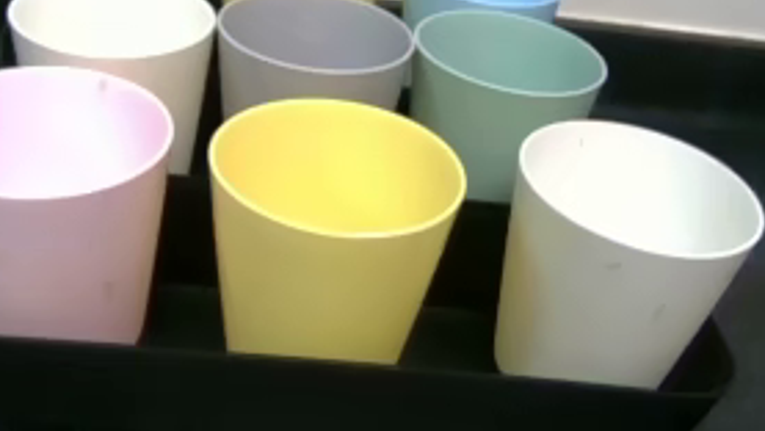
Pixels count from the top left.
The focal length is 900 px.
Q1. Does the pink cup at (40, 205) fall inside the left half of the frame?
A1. Yes

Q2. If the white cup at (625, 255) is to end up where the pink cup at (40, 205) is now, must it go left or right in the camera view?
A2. Left

